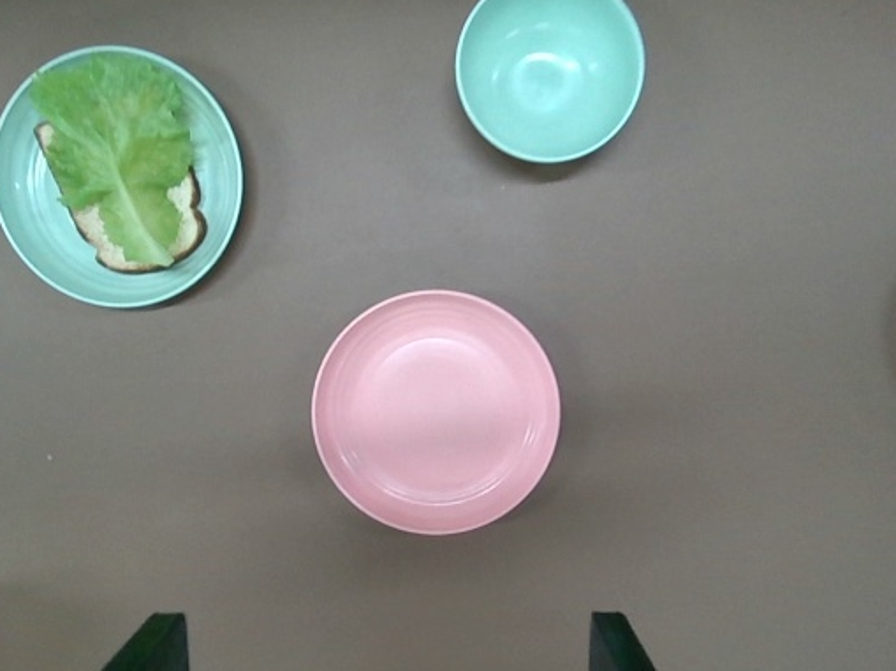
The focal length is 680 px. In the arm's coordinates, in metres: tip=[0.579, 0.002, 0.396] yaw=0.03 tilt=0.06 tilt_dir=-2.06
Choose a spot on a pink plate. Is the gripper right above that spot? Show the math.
Pink plate: at (437, 402)
Going straight down, the gripper lands at: (436, 375)
Offset right in the image: about 0.000 m
Offset up in the image: about -0.022 m
Image right, in the arm's axes = (cos(yaw), sin(yaw)) = (cos(0.03), sin(0.03)) = (1.000, 0.030)
Image up, in the arm's axes = (-sin(yaw), cos(yaw)) = (-0.030, 1.000)
Move = offset right * image right + offset up * image up = 0.000 * (1.000, 0.030) + (-0.022) * (-0.030, 1.000) = (0.001, -0.022) m
Target = tip + move = (0.579, 0.002) + (0.001, -0.022) = (0.580, -0.020) m
Length of the move = sqrt(0.001^2 + (-0.022)^2) = 0.022 m
Lined up (within 0.02 m)? 0.022 >= 0.02, so no
